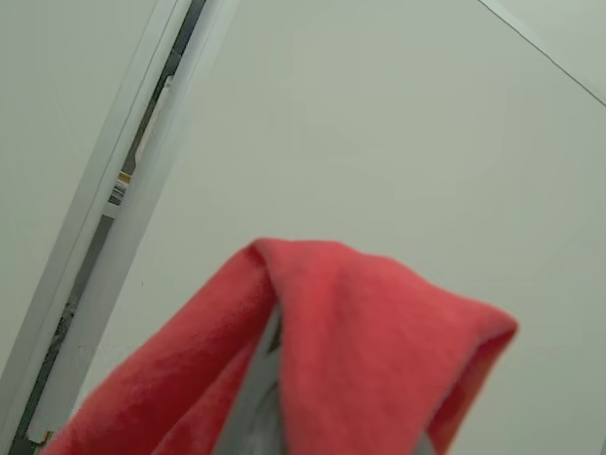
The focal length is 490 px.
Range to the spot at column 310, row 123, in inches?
24.2 in

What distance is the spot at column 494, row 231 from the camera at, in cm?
77.8 cm

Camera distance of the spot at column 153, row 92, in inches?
21.1 in

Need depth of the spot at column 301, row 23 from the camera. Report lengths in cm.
59.7 cm

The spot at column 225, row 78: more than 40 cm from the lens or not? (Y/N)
Y

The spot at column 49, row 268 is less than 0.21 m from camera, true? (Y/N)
N

